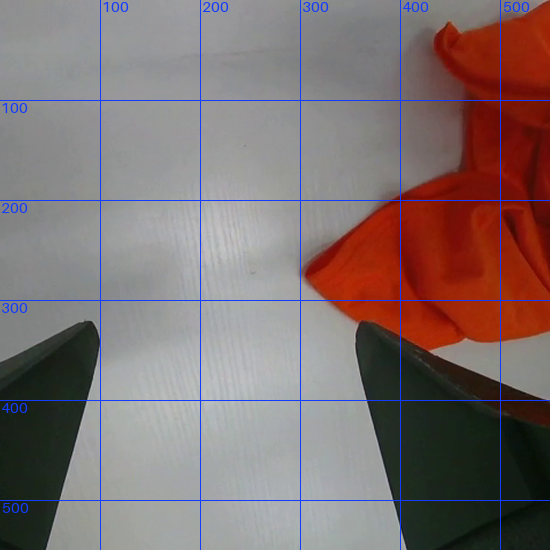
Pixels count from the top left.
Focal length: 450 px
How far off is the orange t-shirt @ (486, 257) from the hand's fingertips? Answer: 247 mm
